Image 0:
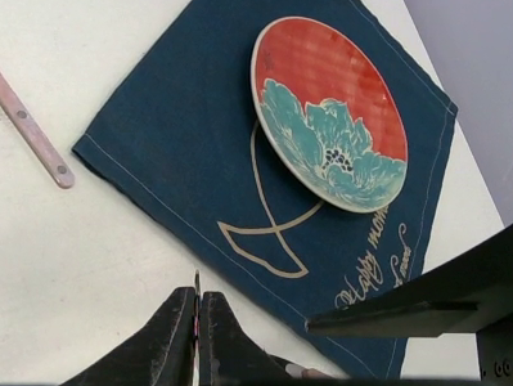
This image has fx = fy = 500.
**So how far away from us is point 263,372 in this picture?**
roughly 0.083 meters

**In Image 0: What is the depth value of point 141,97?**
roughly 0.406 meters

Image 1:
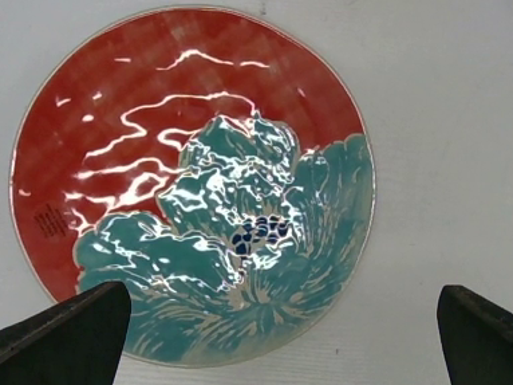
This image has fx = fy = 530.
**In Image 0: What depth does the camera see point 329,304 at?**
roughly 0.451 meters

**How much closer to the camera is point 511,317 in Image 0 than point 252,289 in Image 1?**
0.122 meters

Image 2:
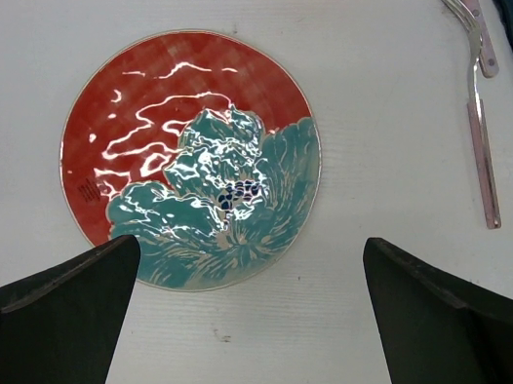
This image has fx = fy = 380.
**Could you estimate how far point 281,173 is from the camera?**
roughly 0.324 meters

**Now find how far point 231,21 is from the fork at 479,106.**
roughly 0.233 meters

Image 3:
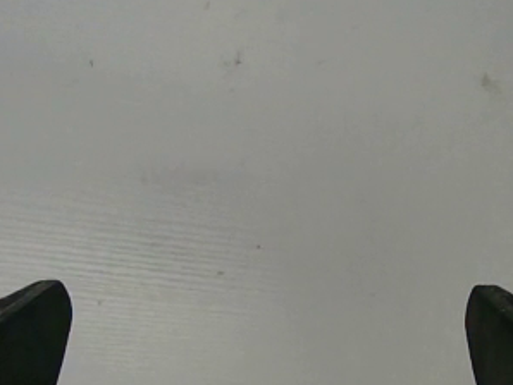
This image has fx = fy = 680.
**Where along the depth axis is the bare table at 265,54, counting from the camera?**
roughly 0.466 meters

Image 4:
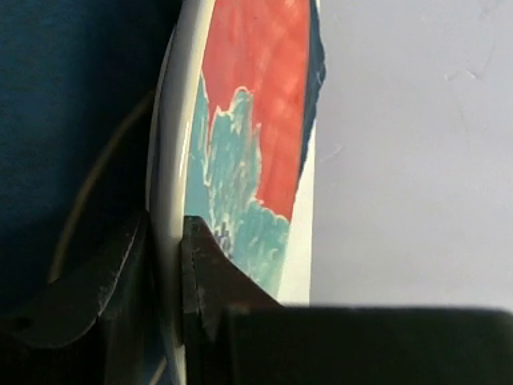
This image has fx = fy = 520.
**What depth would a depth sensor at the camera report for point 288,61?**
roughly 0.283 meters

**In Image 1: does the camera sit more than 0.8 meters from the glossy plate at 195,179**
no

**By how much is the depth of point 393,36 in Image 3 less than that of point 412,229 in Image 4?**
0.106 meters

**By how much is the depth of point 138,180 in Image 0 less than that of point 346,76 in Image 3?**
0.102 meters

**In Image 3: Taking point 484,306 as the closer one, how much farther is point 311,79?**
roughly 0.335 meters

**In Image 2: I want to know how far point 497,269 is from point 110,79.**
roughly 0.375 meters

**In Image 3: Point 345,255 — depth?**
roughly 0.442 meters

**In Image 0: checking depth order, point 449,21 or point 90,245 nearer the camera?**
point 90,245

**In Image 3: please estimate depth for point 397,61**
roughly 0.487 meters

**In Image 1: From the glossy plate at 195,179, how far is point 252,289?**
roughly 0.077 meters

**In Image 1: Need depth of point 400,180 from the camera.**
roughly 0.341 meters

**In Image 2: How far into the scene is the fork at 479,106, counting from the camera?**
roughly 0.335 meters

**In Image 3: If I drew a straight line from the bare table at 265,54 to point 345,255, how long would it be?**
roughly 0.148 meters

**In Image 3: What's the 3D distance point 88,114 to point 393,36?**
roughly 0.224 meters

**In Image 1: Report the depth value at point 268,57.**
roughly 0.327 meters

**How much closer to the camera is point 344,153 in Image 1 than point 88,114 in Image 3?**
0.107 meters

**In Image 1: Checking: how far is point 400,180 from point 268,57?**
roughly 0.116 meters

